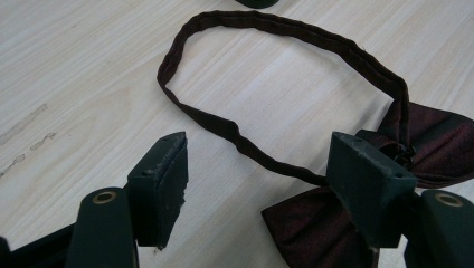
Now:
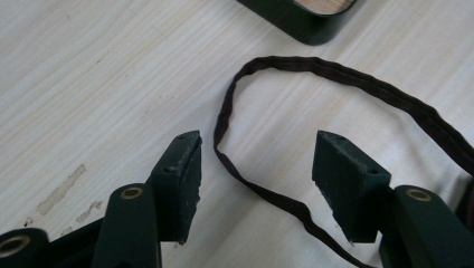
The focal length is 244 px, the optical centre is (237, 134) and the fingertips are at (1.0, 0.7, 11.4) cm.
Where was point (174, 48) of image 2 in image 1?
[139, 15]
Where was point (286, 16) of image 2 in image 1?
out of view
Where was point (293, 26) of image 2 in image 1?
out of view
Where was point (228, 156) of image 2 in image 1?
[174, 93]
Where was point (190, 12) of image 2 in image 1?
out of view
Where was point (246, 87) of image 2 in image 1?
[196, 41]
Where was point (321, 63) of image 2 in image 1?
[259, 15]
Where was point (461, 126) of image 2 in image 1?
[388, 65]
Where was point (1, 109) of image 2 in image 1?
out of view
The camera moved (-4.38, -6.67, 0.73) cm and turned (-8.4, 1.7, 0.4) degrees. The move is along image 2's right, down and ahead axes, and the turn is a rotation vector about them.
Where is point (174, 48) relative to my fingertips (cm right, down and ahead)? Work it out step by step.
Same point in image 1: (139, 15)
Lens distortion: small
Corrected for the turn = (139, 15) rotated by (8.4, -1.7, -0.4) degrees = (120, -34)
Shift in y = -34 − 48 = -82 px
Pixels from centre = -34 − 134 = -168 px
Depth = (focal length × move down − pixels from centre × move ahead) / shift = (244 × (-6.67) − (-168) × 0.73) / (-82) = (-1627.48 − (-122.64)) / (-82) = -1504.84 / (-82) = 18.4 cm
Right of the camera = (x − centre x) × depth / focal length = (174 − 237) × 18.4 / 244 = -4.8 cm
Down from the camera = (y − centre y) × depth / focal length = (48 − 134) × 18.4 / 244 = -6.5 cm
From the fingertips = (right, down, depth) − fingertips = (-4.8, -6.5, 18.4) − (1.0, 0.7, 11.4) = (-5.8, -7.2, 7.0) cm
Between the fingers? no
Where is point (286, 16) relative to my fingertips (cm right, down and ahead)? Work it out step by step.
Same point in image 1: out of view, so can't triangulate
Depth ≈ 16.2 cm
Right of the camera = (x − centre x) × depth / focal length = (286 − 237) × 16.2 / 244 = 3.3 cm
Down from the camera = (y − centre y) × depth / focal length = (16 − 134) × 16.2 / 244 = -7.8 cm
From the fingertips = (right, down, depth) − fingertips = (3.3, -7.8, 16.2) − (1.0, 0.7, 11.4) = (2.3, -8.5, 4.8) cm
Between the fingers? no
